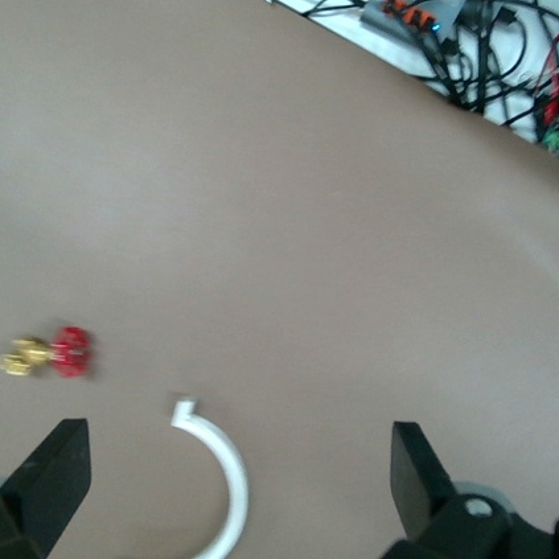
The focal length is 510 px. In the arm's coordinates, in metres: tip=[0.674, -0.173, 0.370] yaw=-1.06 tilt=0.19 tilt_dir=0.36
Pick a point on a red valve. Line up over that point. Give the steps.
Red valve: at (64, 349)
Spot straight below the gripper: (254, 352)
Gap right in the image ≈ -0.181 m
Gap up in the image ≈ 0.010 m
Image right, in the arm's axes = (cos(yaw), sin(yaw)) = (cos(-1.06), sin(-1.06)) = (0.489, -0.872)
Image up, in the arm's axes = (-sin(yaw), cos(yaw)) = (0.872, 0.489)
Move = gap right × image right + gap up × image up = -0.181 × (0.489, -0.872) + 0.010 × (0.872, 0.489) = (-0.080, 0.163) m
New position = tip + move = (0.674, -0.173) + (-0.080, 0.163) = (0.594, -0.010) m
Length of the move = √((-0.080)² + 0.163²) = 0.182 m
Lined up before the move (within 0.02 m)? 0.182 ≥ 0.02, so no
